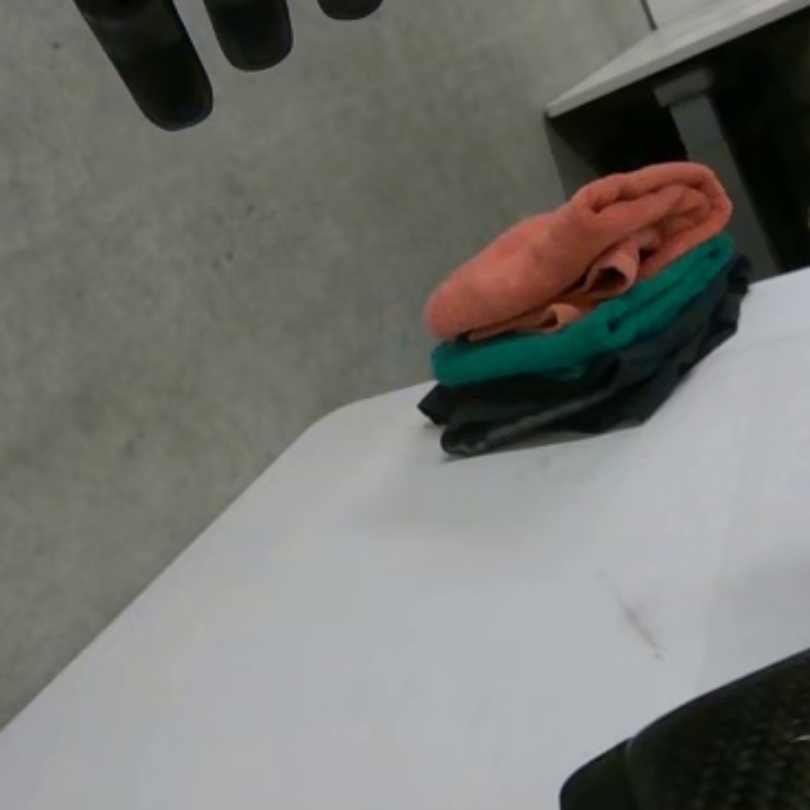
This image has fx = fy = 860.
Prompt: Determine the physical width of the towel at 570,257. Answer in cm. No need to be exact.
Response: 7

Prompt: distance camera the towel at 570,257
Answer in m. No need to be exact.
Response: 0.60

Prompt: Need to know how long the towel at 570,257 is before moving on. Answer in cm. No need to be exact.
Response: 25

